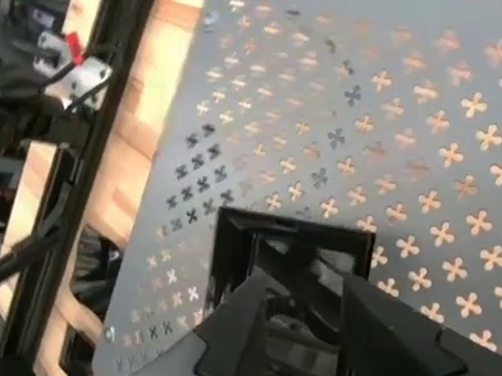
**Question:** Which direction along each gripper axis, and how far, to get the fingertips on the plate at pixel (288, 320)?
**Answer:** left 0.5 centimeters, down 2.2 centimeters and forward 2.4 centimeters

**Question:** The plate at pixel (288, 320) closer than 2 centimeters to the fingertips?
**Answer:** nope

